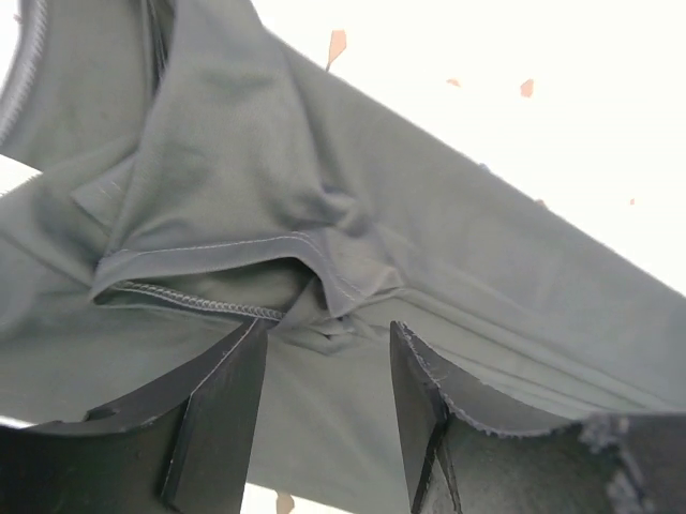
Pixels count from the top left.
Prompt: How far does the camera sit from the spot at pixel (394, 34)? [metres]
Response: 0.252 metres

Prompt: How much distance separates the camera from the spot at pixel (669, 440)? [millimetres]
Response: 32 millimetres

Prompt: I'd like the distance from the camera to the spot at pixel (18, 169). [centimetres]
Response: 18.9 centimetres

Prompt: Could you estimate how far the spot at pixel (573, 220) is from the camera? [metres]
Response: 0.306 metres

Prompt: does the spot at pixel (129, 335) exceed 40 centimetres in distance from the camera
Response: no

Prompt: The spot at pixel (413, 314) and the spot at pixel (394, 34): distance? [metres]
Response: 0.171 metres

